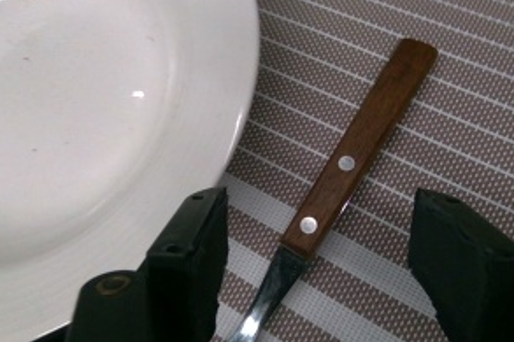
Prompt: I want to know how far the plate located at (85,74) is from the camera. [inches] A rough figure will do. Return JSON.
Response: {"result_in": 7}

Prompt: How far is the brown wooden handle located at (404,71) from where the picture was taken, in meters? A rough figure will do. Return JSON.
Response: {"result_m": 0.15}

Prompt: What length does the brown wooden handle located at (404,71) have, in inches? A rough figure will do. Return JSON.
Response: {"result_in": 4}

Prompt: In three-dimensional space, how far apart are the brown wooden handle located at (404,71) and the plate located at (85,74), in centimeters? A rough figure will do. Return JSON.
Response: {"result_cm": 14}

